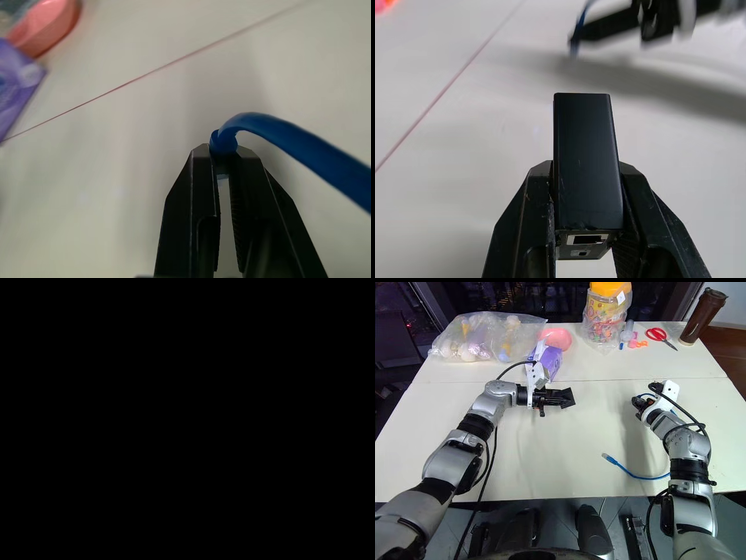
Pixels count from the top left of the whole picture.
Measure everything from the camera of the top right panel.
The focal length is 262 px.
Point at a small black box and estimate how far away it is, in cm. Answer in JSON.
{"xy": [584, 159], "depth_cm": 7.6}
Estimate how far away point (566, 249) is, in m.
0.08
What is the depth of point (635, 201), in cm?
6.8
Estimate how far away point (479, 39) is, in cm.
32.2
